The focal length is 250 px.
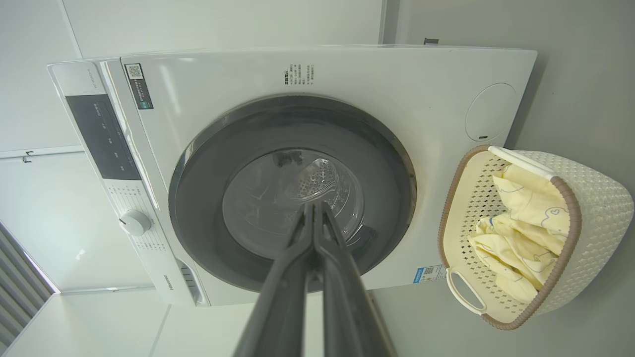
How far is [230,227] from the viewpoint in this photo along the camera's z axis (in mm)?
511

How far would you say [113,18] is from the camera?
737mm

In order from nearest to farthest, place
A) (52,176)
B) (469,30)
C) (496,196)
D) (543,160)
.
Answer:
(543,160)
(496,196)
(469,30)
(52,176)

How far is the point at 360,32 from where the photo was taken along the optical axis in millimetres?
870

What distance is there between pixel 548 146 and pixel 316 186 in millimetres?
432

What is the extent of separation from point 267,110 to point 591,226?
1.414 feet

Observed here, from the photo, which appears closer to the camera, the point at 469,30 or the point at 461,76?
the point at 461,76

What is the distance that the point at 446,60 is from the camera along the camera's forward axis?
38.3cm

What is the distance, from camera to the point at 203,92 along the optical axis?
0.36 m

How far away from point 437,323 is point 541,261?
0.57m

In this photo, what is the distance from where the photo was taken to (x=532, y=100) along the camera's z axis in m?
0.45

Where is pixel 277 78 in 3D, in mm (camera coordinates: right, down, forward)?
(-57, -146, 367)

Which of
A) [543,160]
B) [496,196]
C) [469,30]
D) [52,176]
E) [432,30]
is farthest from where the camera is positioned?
[52,176]

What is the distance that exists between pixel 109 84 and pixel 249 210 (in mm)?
308

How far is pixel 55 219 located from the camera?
3.249 feet

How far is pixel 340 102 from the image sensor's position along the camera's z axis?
0.36m

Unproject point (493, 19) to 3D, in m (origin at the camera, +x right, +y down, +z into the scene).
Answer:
(0.387, -0.341, 0.519)

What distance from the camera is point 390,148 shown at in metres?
0.41

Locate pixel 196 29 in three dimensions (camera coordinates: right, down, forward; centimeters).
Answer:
(-38.8, -47.9, 79.6)

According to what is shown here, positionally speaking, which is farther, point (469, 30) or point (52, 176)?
point (52, 176)

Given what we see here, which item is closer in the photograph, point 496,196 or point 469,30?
point 496,196

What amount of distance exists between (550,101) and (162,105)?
0.64 metres

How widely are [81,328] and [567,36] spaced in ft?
5.68
